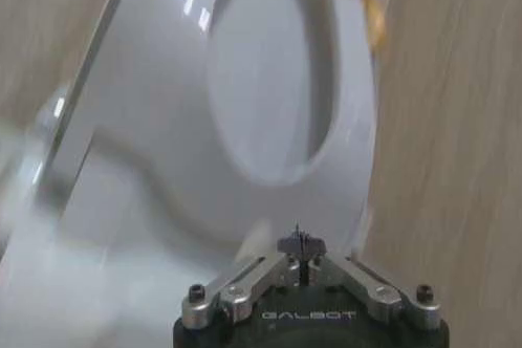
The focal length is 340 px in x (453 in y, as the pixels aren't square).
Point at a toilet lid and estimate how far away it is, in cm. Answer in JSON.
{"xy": [226, 72], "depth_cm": 46.4}
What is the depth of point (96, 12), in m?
0.592
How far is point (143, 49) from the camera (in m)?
0.330
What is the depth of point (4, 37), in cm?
51.2
